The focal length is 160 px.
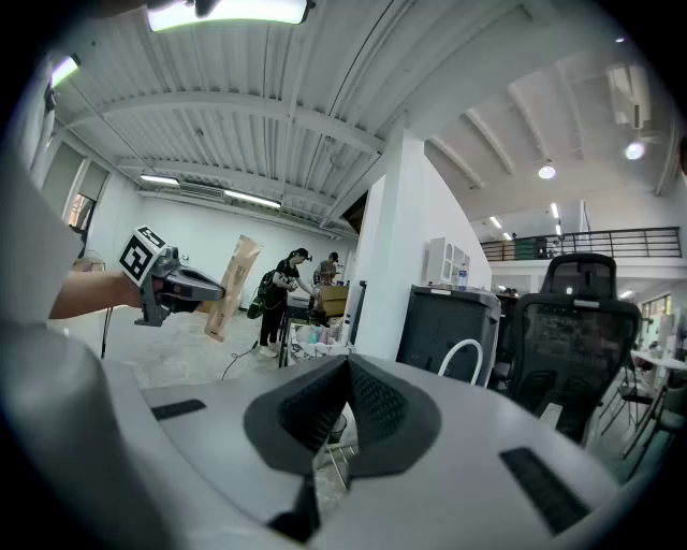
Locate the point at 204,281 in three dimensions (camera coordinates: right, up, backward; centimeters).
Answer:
(-26.0, -1.2, -24.2)

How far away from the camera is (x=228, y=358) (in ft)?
5.81

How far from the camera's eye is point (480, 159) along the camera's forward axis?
11.255 feet

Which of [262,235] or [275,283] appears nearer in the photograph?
[275,283]

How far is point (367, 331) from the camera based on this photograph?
1092mm

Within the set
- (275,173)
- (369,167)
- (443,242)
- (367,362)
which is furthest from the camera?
(275,173)

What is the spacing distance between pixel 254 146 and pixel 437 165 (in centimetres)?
477.2

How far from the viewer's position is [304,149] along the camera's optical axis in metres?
1.89

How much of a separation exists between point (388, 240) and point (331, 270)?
98.14 inches

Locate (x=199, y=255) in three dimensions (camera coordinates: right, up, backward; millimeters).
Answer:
(-3871, 535, -3393)

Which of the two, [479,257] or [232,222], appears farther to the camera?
[232,222]

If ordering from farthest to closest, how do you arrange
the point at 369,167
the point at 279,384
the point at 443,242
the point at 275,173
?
the point at 275,173
the point at 443,242
the point at 369,167
the point at 279,384

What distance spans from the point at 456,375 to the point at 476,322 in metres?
0.32

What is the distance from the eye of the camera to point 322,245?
14.674ft

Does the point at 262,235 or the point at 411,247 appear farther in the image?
the point at 262,235

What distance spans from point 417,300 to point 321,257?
3620 millimetres

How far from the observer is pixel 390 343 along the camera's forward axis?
3.450ft

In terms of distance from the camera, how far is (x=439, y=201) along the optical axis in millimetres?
2464

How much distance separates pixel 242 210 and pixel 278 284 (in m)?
2.90

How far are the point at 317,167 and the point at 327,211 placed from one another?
47.76 inches

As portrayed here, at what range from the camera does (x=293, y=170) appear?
239.2 cm

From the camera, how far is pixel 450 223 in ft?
8.41

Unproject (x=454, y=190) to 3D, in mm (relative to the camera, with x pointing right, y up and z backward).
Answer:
(3501, 2738, -4312)
